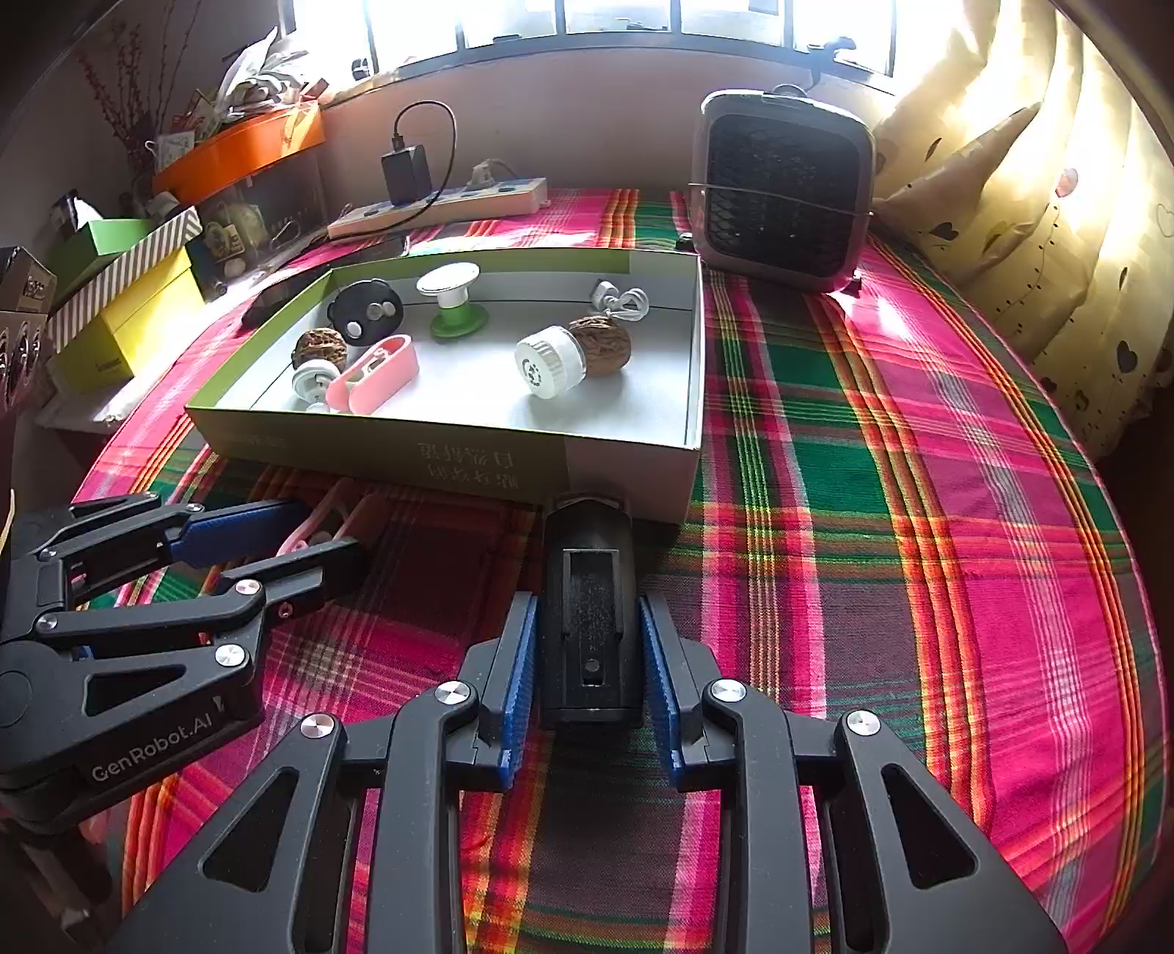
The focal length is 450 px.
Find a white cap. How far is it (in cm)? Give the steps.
Position in the image: (548, 359)
Edge pixels: (537, 332), (564, 392)
Size in the image = √((564 − 537)² + (392 − 332)²) = 66 px
Physical size ≈ 2.7 cm
Depth = focal length × physical size / size in the image = 450 × 2.7 / 66 = 18.4 cm
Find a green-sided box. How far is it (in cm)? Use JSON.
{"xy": [467, 428], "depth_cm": 13.0}
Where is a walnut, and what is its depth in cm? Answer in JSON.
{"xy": [605, 343], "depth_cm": 18.4}
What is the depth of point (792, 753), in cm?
6.1
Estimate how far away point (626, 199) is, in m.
0.417
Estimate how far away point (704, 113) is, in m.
0.200
